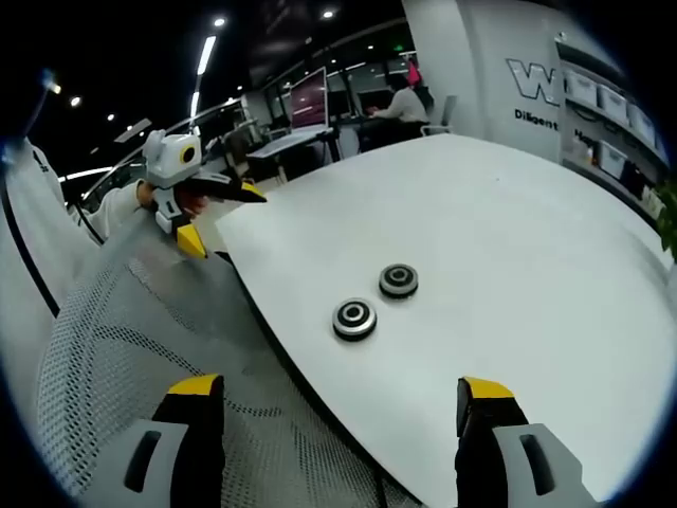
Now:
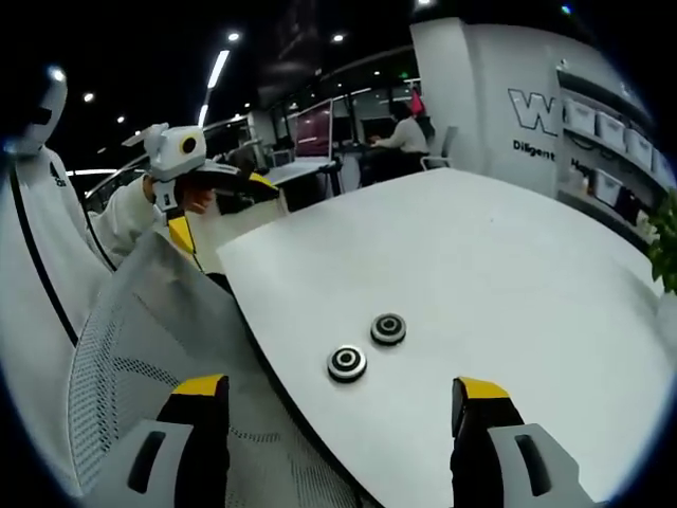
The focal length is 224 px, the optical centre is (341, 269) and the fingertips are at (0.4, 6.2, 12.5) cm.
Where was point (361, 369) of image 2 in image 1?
[369, 325]
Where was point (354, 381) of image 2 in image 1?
[363, 338]
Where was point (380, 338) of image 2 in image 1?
[389, 290]
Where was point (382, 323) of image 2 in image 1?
[391, 273]
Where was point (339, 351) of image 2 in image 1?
[345, 306]
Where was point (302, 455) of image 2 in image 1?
[307, 429]
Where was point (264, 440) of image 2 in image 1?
[266, 415]
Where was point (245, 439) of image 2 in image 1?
[245, 414]
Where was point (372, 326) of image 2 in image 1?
[381, 277]
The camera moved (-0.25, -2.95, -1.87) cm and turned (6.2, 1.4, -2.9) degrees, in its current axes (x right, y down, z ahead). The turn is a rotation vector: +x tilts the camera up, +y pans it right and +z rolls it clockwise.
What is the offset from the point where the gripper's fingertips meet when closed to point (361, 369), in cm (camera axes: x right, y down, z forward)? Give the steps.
In image 1: (369, 325)
Lens distortion: too large to triangulate
Estimated depth ≈ 21.4 cm
Right of the camera ≈ 2.0 cm
Down from the camera ≈ 10.3 cm
From the fingertips = (right, down, depth) − fingertips = (2.0, 10.3, 21.4) − (0.4, 6.2, 12.5) = (1.6, 4.1, 8.9) cm
Between the fingers? no
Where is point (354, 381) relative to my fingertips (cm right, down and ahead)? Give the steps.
In image 1: (363, 338)
Lens distortion: too large to triangulate
Estimated depth ≈ 22.0 cm
Right of the camera ≈ 1.5 cm
Down from the camera ≈ 12.1 cm
From the fingertips = (right, down, depth) − fingertips = (1.5, 12.1, 22.0) − (0.4, 6.2, 12.5) = (1.1, 5.9, 9.5) cm
Between the fingers? no
